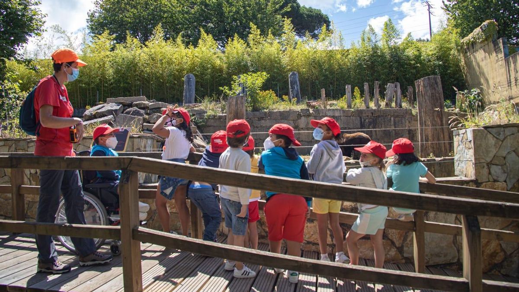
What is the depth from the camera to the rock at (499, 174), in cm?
453.1
